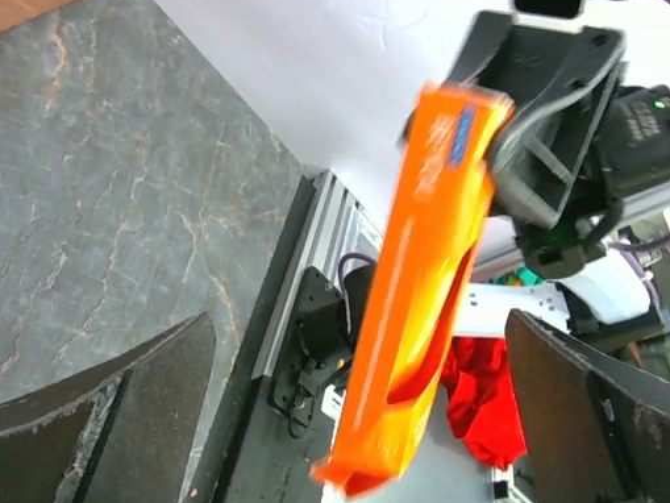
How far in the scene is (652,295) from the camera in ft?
1.78

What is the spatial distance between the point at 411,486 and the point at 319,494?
0.602 feet

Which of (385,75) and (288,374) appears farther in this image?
(385,75)

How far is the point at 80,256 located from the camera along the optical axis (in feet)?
1.40

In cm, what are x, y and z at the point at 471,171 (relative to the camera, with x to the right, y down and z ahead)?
(5.1, -2.9, 18.9)

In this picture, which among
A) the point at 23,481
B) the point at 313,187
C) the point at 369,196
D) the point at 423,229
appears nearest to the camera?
the point at 23,481

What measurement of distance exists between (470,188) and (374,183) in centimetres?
63.7

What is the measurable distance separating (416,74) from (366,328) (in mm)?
559

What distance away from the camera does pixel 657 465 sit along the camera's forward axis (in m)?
0.07

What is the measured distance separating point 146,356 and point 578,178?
326mm

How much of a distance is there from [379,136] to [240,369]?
0.41 meters

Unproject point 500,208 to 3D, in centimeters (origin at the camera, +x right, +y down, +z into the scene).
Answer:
(8.3, -2.1, 25.3)

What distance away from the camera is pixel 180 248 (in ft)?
1.68

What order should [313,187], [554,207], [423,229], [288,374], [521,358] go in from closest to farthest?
[521,358], [423,229], [554,207], [288,374], [313,187]

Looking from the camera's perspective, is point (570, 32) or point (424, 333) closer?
point (424, 333)

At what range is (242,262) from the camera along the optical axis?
57.5 centimetres

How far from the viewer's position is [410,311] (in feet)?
0.66

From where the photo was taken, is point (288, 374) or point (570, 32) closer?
point (570, 32)

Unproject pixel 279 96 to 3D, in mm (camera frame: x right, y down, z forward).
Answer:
(-77, -217, 730)

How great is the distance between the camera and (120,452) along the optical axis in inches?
3.70

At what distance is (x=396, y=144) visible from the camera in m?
0.77

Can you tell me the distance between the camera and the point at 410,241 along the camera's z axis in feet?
0.65

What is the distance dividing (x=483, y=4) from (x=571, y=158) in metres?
0.45
